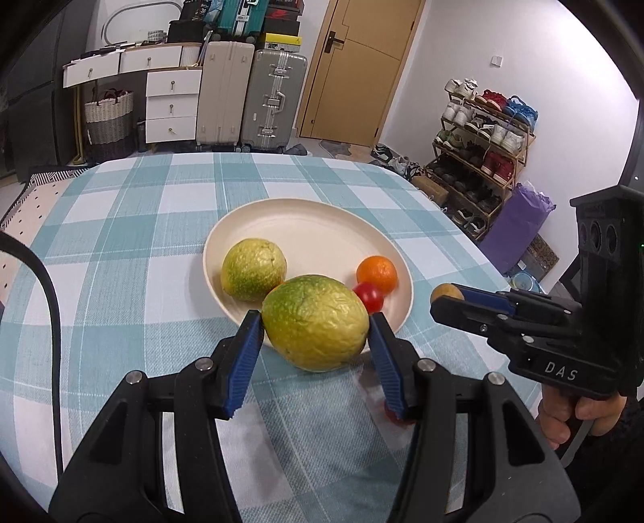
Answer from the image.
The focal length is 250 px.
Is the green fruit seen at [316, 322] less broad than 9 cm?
Yes.
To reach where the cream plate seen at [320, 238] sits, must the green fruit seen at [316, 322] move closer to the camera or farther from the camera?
farther
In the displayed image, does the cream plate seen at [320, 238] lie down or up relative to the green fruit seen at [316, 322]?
up
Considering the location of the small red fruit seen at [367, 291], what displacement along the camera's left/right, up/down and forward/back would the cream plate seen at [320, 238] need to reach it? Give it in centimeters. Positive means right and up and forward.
3.7, -4.7, -8.1
